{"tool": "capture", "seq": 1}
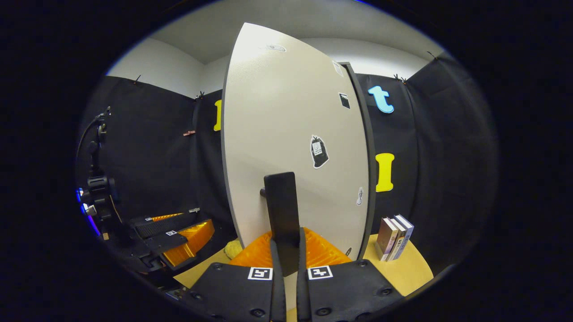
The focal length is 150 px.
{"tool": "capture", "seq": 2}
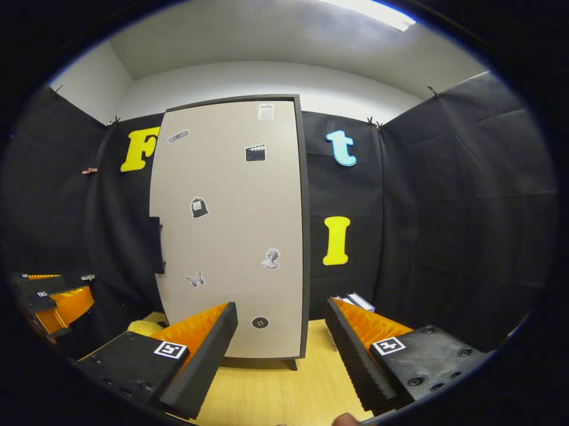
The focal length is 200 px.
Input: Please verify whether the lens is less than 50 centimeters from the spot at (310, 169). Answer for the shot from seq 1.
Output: yes
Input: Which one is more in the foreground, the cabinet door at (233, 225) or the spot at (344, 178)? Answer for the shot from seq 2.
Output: cabinet door at (233, 225)
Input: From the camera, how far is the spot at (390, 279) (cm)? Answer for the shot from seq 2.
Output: 98.0
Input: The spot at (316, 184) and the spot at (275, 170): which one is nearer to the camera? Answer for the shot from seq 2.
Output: spot at (275, 170)
